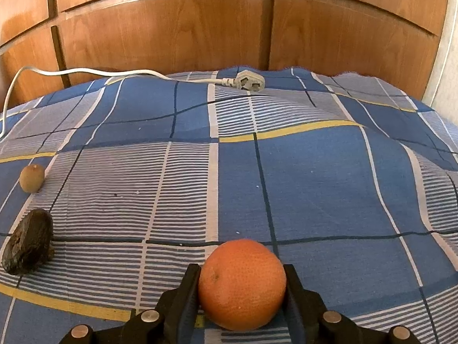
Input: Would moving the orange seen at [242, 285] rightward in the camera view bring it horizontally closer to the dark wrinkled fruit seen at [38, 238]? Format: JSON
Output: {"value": "no"}
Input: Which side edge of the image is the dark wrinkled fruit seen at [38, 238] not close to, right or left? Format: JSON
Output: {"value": "right"}
